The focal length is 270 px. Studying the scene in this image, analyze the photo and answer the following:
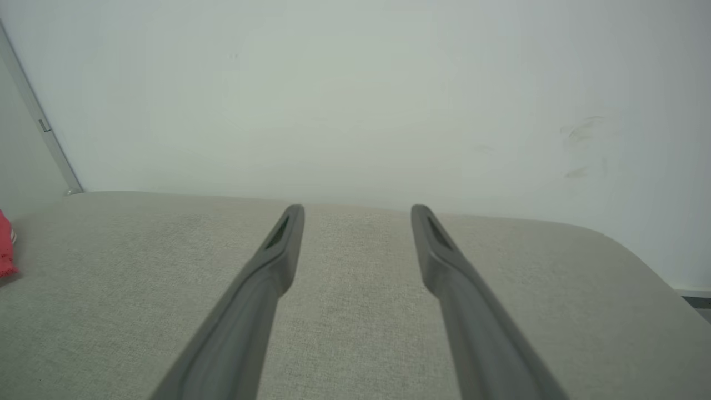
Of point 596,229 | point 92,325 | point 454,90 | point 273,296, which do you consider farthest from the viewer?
point 596,229

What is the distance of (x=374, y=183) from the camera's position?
66.2 cm

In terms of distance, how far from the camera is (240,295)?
6.8cm

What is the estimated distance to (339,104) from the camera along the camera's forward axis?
0.591 meters

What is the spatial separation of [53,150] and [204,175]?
50.4 cm

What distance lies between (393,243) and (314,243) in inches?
4.34

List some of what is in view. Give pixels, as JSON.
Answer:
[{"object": "garment", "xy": [4, 250]}]

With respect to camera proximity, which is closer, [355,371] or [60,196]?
[355,371]

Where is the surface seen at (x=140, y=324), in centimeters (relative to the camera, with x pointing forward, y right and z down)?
(26.3, -21.5, 12.9)

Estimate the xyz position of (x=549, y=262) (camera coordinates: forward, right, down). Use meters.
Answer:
(0.347, 0.257, 0.087)

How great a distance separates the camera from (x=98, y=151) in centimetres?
76.7

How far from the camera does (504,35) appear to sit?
0.485m

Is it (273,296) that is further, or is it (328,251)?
(328,251)

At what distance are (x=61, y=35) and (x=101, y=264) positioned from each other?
68.8cm

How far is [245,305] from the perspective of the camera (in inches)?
2.59

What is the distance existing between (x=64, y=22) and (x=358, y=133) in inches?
30.01

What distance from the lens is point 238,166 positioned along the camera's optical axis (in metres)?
0.706

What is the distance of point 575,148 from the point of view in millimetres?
549
